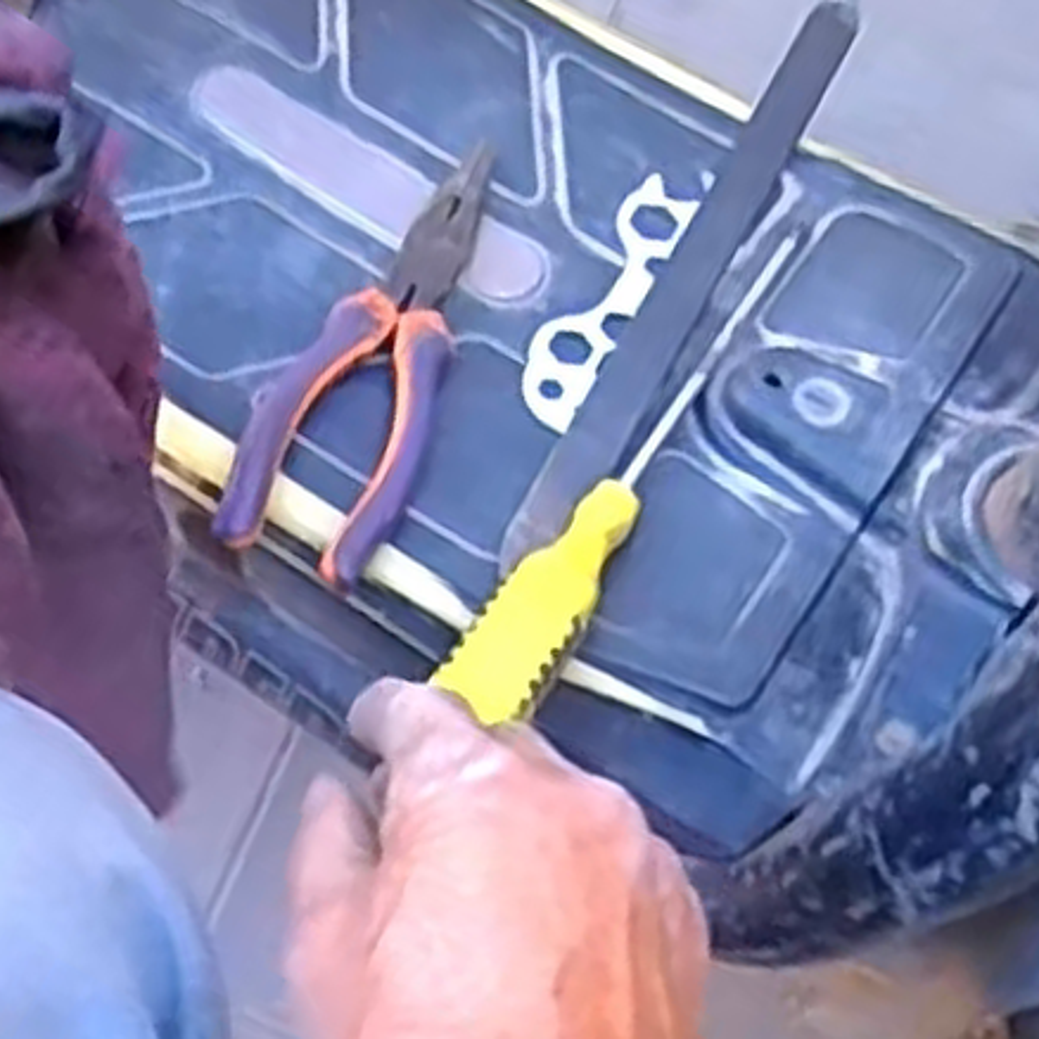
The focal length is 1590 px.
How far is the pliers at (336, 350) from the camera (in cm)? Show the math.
Edges: (486, 148), (327, 583)
True span parallel to the image plane ≈ 15.4 cm
Span in pixels = sqrt((486 - 327)^2 + (583 - 148)^2) = 463 px
Depth = focal length * true span / span in pixels = 1590 * 15.4 / 463 = 52.9 cm
